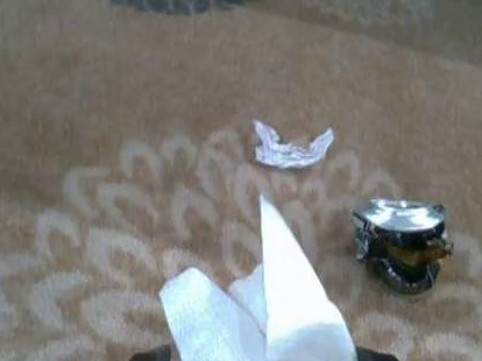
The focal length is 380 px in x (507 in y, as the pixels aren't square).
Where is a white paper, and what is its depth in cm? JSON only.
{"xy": [278, 155], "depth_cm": 37.4}
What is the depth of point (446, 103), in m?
0.48
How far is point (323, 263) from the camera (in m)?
0.31
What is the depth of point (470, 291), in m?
0.31
